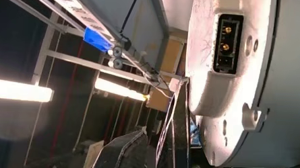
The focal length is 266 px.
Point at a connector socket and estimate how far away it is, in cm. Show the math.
Location: (230, 41)
Opposite edges: (223, 73), (231, 15)
Apparent size = √((231 - 223)² + (73 - 15)²) = 59 px
True size ≈ 1.6 cm
Distance = focal length × true size / apparent size = 266 × 1.6 / 59 = 7.2 cm
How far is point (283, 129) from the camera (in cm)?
7.1
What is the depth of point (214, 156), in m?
0.093
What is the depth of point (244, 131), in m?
0.070
